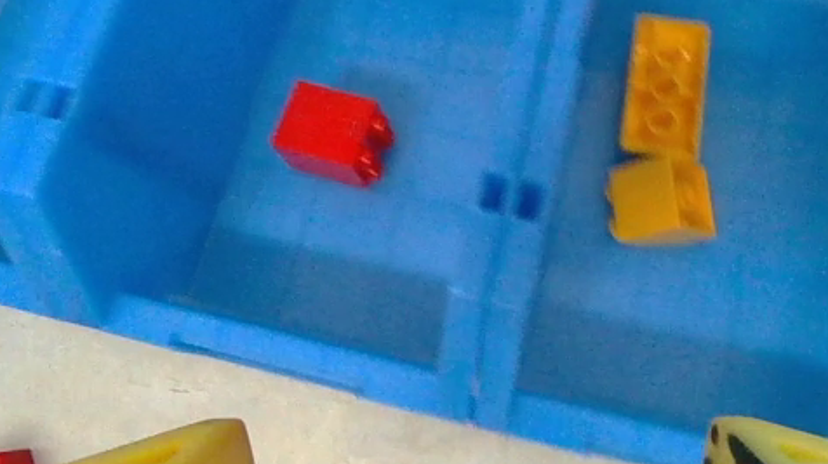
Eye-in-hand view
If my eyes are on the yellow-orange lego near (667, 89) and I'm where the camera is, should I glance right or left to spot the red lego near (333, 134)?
Left.
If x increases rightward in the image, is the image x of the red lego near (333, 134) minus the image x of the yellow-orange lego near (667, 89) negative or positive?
Negative.
